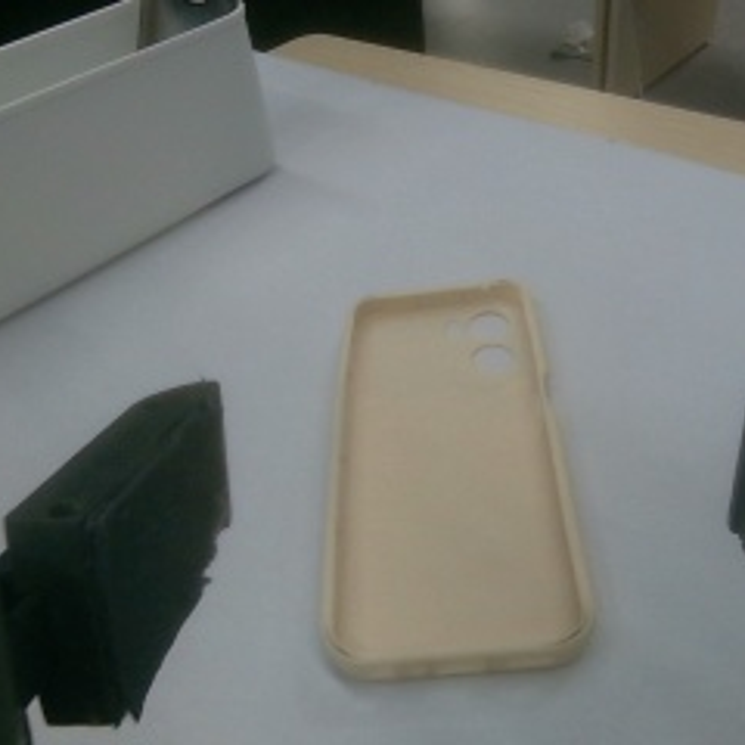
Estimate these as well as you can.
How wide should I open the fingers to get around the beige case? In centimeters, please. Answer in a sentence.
The breadth of the beige case is about 8.2 cm.
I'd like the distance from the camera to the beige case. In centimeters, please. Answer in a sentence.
The camera depth at the beige case is 21.1 cm.
